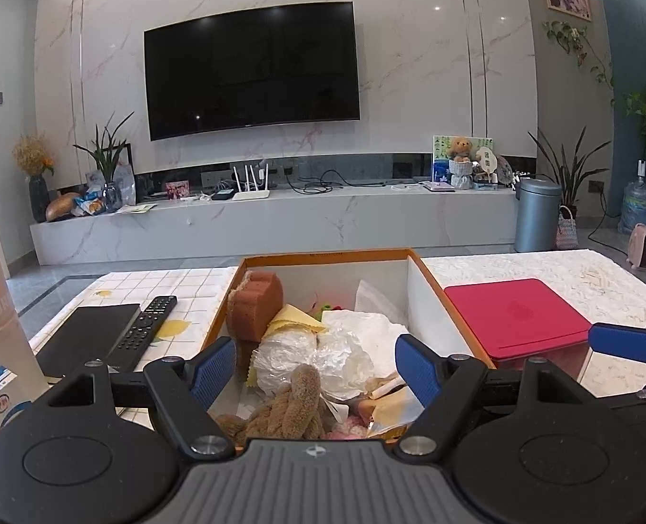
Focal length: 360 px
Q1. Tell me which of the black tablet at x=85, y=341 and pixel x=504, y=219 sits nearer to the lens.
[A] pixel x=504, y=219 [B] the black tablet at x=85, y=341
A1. [B] the black tablet at x=85, y=341

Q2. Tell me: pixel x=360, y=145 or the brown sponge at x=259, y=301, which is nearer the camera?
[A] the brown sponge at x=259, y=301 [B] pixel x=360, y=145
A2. [A] the brown sponge at x=259, y=301

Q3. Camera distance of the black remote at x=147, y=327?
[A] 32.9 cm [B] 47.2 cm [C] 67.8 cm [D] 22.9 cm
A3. [B] 47.2 cm

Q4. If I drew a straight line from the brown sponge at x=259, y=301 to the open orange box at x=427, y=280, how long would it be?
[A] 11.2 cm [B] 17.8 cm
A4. [B] 17.8 cm

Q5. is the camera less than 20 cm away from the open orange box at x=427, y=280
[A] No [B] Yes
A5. [A] No

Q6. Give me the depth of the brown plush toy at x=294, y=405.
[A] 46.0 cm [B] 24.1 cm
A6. [B] 24.1 cm

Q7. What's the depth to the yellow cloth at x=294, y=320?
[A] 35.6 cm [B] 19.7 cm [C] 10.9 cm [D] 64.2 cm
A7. [A] 35.6 cm

